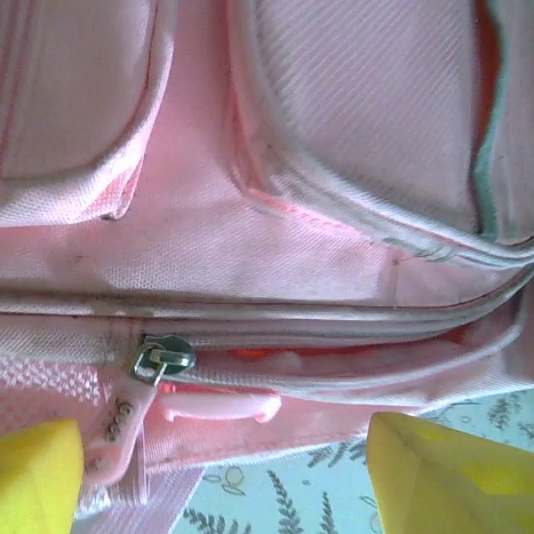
Operator: A person stands in front of the camera, facing it. Which of their hands, right or left, is nearer to the metal zipper slider at pixel column 161, row 357?
Robot: Right
Operator: Splitting the photo down the middle, which half would be wrong to throw away if the metal zipper slider at pixel column 161, row 357 is needed, left or right?
Robot: Left
